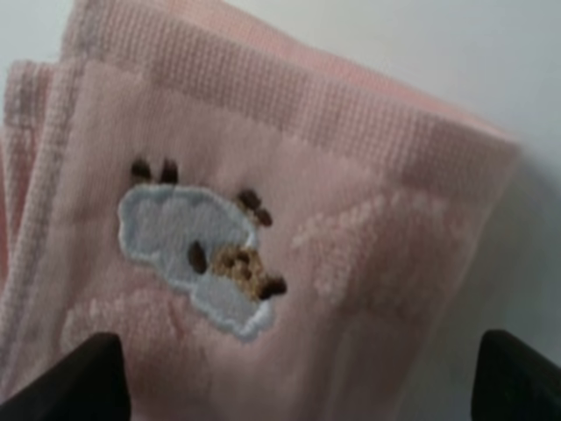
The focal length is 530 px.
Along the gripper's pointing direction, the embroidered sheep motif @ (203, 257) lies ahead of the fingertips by 1.1 centimetres.
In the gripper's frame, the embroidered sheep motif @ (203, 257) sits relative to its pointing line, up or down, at 1.7 centimetres up.
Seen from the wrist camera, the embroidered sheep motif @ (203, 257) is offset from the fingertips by 2.0 centimetres to the left.
